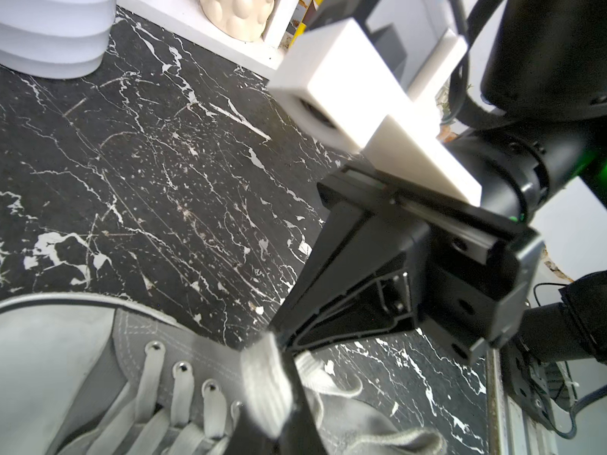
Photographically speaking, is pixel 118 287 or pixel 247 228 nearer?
pixel 118 287

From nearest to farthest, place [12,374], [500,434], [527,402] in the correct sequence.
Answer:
[12,374]
[500,434]
[527,402]

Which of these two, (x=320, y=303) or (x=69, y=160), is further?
(x=69, y=160)

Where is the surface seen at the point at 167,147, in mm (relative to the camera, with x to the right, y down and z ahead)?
(-126, -69, 220)

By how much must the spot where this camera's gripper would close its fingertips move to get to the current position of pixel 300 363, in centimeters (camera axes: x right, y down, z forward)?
(0.8, 1.7, 3.7)

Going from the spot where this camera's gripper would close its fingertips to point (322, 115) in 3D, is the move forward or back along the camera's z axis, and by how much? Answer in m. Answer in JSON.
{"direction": "back", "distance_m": 0.018}

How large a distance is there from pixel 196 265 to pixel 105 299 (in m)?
0.067

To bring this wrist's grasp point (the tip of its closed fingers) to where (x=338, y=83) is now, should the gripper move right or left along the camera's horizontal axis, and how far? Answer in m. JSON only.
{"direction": "right", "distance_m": 0.020}

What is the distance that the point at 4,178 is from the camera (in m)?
0.141

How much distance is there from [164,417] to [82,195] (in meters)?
0.148

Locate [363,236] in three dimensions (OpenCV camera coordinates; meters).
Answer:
(0.026, 0.004, 0.118)

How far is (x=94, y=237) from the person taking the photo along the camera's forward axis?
15.6cm

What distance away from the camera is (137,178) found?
7.54 inches

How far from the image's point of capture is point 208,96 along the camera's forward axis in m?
0.281

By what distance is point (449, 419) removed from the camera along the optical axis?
10.33 inches

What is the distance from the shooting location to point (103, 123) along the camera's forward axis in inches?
7.68

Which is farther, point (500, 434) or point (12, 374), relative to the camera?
point (500, 434)

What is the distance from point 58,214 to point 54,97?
0.337 ft

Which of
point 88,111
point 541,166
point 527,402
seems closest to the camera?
point 541,166

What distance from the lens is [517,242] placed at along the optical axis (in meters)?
0.097

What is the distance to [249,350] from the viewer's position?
9.1 cm

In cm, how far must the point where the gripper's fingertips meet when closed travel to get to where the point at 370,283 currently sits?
5.1

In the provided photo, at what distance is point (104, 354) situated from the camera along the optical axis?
4.10 inches

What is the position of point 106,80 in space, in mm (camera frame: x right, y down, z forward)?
(-183, -127, 214)

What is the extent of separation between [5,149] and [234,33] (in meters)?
0.294

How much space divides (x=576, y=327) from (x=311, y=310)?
16.14 inches

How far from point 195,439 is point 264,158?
0.790 feet
